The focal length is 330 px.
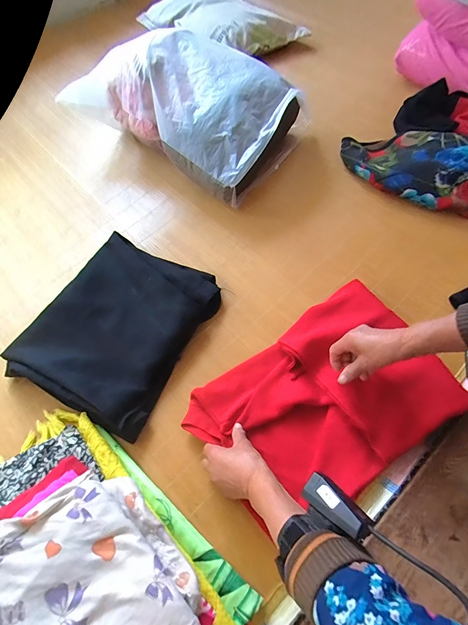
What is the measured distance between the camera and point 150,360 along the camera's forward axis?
1.872 ft

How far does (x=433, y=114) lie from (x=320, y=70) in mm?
383

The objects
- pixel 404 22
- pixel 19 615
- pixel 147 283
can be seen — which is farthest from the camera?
pixel 404 22

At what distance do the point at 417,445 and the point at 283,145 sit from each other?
0.692 meters

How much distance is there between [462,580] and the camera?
1.328ft

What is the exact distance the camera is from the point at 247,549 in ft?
1.481

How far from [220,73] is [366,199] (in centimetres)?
42.5

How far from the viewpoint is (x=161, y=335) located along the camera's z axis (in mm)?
583

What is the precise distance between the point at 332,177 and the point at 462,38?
0.430 metres

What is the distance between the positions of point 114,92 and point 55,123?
1.101ft

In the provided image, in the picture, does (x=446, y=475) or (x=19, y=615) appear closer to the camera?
(x=19, y=615)

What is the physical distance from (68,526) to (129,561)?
8.3 centimetres

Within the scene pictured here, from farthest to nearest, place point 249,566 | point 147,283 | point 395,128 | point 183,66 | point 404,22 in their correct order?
point 404,22 > point 395,128 > point 183,66 > point 147,283 > point 249,566

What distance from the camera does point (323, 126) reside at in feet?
2.768

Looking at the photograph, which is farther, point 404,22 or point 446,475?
point 404,22

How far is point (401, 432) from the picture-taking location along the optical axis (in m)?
0.479

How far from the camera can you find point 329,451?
490 millimetres

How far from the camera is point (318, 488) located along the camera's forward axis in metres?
0.349

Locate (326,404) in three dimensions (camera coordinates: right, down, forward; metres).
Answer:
(0.144, 0.144, 0.508)

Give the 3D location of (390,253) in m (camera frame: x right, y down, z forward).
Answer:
(0.312, -0.118, 0.649)

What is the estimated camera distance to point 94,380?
1.828 ft

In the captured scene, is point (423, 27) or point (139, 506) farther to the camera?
point (423, 27)

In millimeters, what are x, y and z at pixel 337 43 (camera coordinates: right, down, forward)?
(317, -820, 994)
